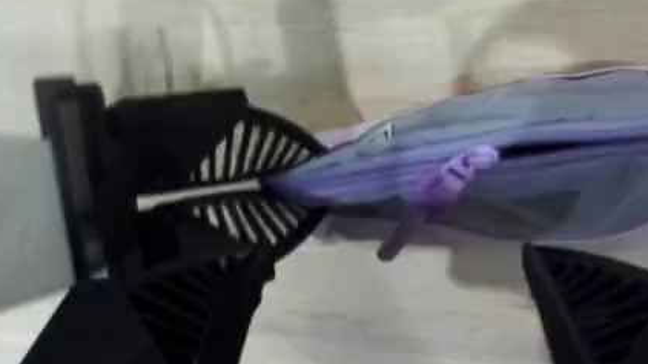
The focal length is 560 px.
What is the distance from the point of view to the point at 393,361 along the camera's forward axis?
36.0 centimetres

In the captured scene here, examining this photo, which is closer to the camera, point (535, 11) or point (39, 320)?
point (535, 11)

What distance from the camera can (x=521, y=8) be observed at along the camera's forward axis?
29.6 centimetres

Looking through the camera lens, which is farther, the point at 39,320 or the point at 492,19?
the point at 39,320

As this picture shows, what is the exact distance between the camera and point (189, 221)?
9.90 inches

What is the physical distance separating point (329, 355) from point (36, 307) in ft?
0.805

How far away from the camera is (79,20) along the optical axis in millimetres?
404

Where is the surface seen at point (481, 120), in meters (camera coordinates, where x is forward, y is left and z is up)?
(0.223, -0.064, 0.025)

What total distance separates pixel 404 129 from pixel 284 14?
0.479 feet

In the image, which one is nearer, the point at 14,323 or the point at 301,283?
the point at 301,283

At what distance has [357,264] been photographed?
0.358m

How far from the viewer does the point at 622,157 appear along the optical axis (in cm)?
21.0

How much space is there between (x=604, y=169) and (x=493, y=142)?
1.82 inches

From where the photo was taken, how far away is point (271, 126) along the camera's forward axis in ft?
0.893

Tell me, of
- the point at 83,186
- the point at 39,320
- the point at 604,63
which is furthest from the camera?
the point at 39,320

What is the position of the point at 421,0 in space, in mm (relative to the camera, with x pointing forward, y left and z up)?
(315, -55, 102)

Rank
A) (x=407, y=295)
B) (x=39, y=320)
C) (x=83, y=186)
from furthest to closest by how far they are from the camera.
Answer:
(x=39, y=320)
(x=407, y=295)
(x=83, y=186)

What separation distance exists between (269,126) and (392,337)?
0.551ft

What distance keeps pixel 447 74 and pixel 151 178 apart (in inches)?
6.68

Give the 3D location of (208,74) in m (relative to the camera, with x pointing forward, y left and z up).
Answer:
(0.374, 0.073, 0.069)

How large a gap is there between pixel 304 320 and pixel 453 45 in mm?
202

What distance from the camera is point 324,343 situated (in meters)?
0.376

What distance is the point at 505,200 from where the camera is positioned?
225 millimetres
